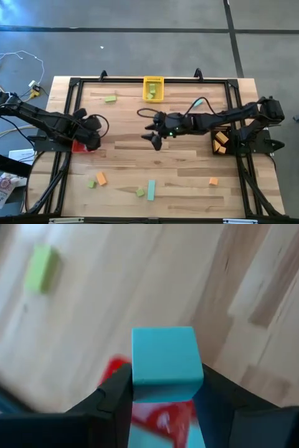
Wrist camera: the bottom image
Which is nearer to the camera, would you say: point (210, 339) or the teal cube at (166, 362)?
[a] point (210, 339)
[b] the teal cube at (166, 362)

[b]

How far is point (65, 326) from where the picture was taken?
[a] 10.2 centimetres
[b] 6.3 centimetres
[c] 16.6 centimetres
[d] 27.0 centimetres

[d]

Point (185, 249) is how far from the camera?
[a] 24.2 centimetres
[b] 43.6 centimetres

[a]

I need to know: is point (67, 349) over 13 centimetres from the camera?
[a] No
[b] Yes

[b]

